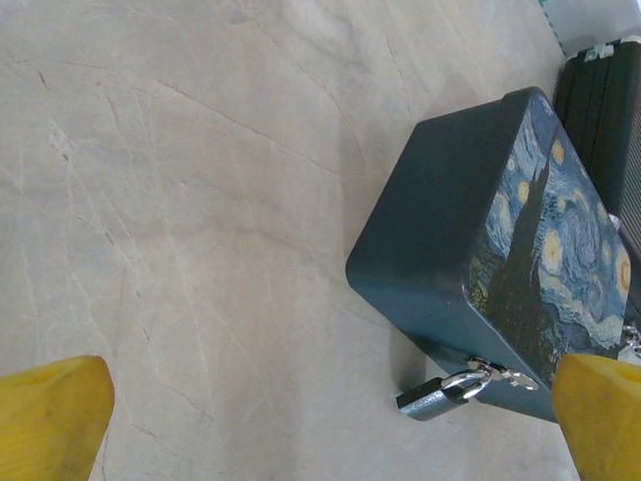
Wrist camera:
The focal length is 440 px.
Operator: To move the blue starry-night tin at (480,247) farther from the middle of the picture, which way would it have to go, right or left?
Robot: right
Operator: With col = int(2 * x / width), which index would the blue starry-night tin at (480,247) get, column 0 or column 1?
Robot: column 1
